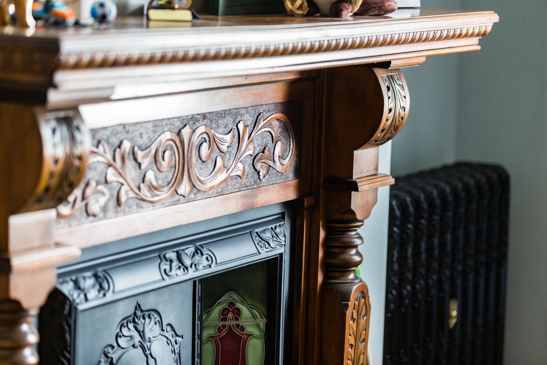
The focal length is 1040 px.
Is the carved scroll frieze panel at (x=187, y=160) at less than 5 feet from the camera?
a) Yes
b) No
b)
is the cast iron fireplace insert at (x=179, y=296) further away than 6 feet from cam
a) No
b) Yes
b)
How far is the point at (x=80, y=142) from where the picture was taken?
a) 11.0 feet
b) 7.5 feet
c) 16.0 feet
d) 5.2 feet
b)
